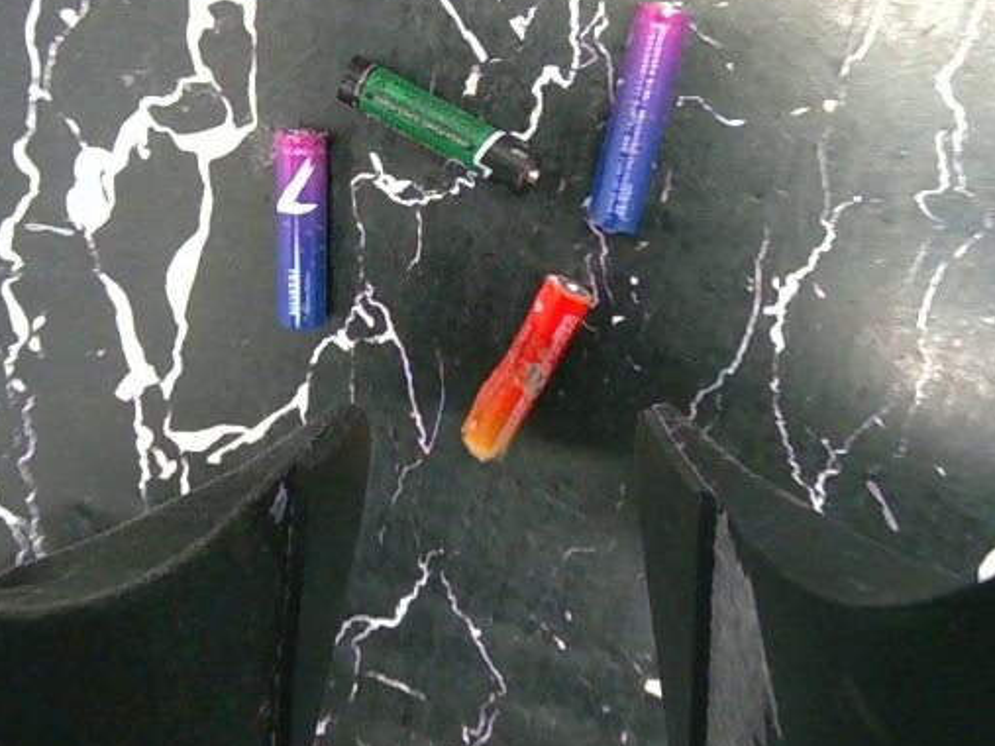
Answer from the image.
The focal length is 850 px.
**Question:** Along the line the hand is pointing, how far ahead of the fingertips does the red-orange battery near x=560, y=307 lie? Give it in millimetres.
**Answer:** 31 millimetres

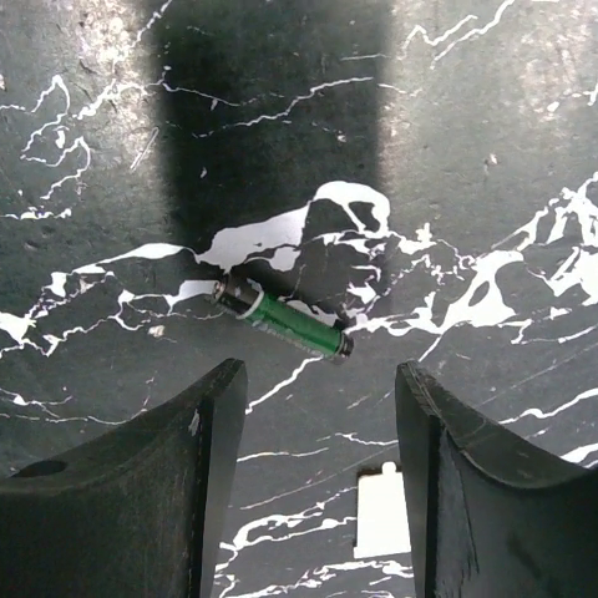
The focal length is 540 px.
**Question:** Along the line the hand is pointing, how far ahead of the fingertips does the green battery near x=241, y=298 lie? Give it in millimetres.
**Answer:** 11 millimetres

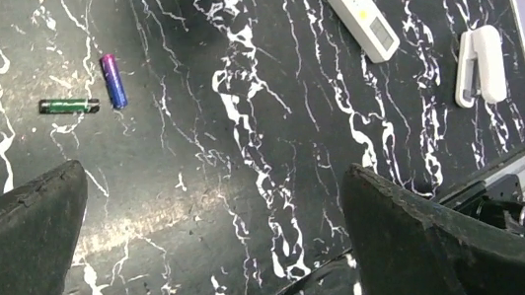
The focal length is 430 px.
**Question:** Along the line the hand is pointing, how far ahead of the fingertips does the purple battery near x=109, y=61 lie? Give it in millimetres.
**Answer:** 168 millimetres

